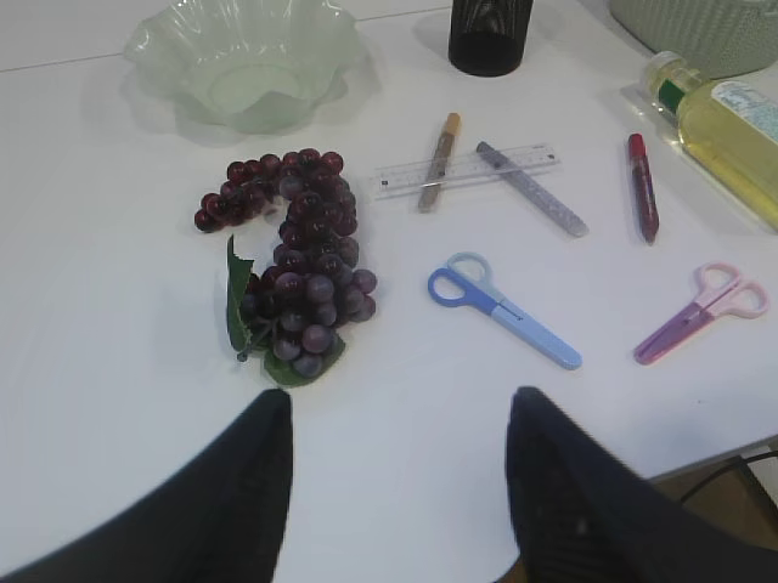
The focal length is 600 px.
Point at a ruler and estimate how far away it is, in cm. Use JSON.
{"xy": [395, 181], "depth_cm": 52.4}
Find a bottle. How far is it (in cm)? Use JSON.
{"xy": [725, 120], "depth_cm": 50.2}
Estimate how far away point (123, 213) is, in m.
0.501
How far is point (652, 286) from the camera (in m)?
0.453
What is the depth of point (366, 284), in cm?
41.8
